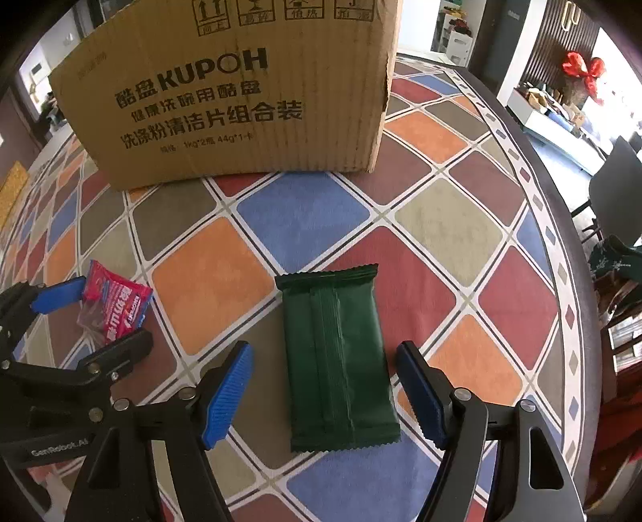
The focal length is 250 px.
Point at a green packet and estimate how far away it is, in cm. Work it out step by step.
Position in the image: (337, 368)
Opposite edges: (288, 364), (384, 354)
Span in pixels = sqrt((384 - 288)^2 + (364 - 354)^2) = 97 px
Physical span: about 4.5 cm
Distance = focal length * physical span / span in pixels = 250 * 4.5 / 97 = 11.6 cm
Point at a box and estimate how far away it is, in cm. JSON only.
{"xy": [175, 89], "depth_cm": 8.8}
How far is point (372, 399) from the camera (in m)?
0.101
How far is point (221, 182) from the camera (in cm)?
16.5
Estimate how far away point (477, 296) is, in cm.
13.1
